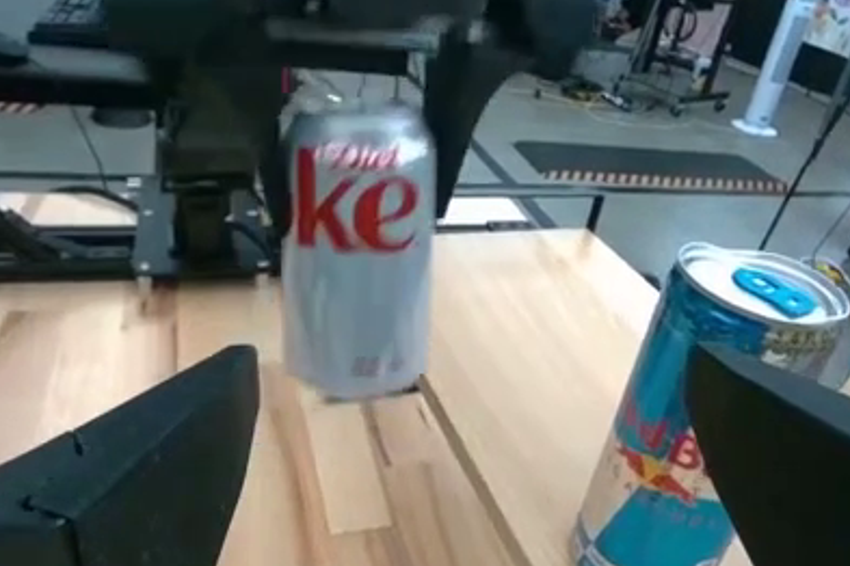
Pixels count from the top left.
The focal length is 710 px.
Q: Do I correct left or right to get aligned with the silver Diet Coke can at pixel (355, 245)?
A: left
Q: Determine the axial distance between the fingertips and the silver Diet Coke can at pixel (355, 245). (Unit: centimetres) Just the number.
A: 16.5
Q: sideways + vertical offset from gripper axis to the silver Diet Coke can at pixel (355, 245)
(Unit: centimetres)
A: left: 3.4, down: 4.1
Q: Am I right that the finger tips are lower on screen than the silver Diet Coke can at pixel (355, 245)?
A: yes
